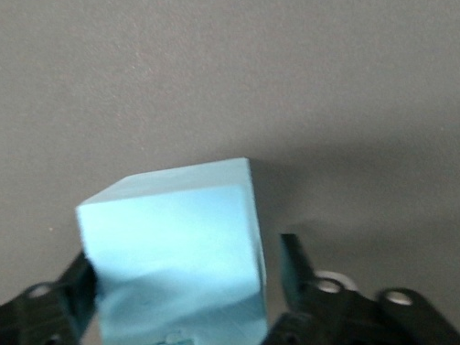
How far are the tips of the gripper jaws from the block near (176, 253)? about 2.0 inches
